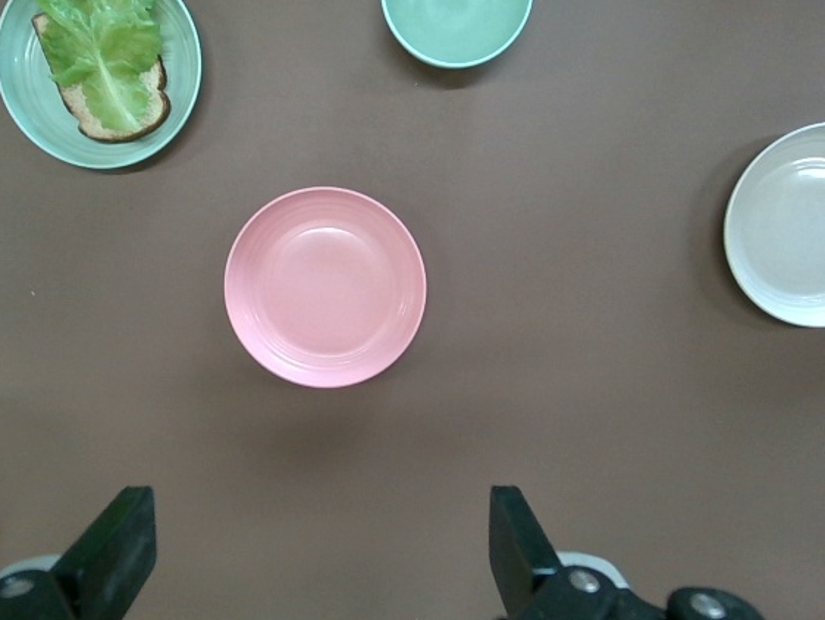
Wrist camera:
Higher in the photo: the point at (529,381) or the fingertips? In the photo, the point at (529,381) appears higher than the fingertips.
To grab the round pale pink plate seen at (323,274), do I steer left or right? Looks like left.
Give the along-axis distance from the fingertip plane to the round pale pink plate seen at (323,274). Roughly 416 mm.
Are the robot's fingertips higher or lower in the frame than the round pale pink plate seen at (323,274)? In the frame, the robot's fingertips appear lower than the round pale pink plate seen at (323,274).
